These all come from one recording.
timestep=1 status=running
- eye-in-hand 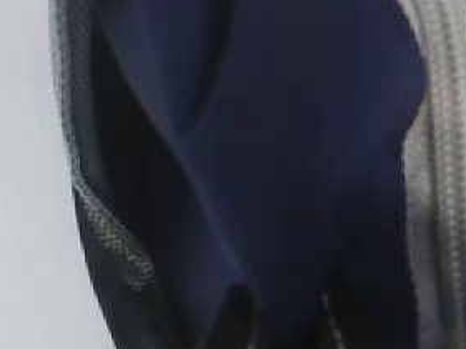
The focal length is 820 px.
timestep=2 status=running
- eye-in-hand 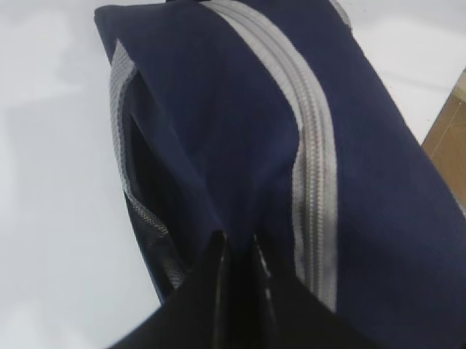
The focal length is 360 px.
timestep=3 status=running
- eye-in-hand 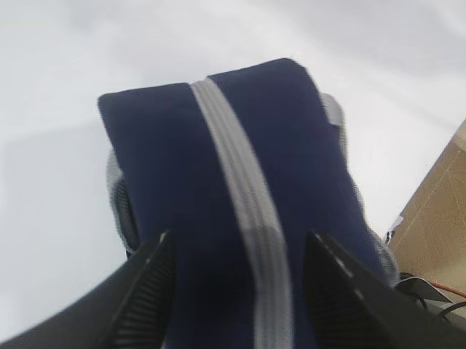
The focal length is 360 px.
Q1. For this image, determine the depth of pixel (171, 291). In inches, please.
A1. approximately 4.4 inches

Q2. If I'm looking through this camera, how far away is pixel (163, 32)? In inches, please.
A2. approximately 18.0 inches

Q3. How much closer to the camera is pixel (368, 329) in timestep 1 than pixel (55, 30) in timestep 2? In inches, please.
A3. 13.2 inches

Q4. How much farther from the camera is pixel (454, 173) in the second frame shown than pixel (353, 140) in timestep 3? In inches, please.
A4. 27.7 inches

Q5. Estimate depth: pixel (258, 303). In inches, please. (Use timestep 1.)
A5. approximately 4.2 inches

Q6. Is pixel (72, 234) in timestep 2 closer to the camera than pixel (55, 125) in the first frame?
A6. yes

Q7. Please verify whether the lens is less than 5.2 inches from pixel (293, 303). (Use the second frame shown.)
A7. yes

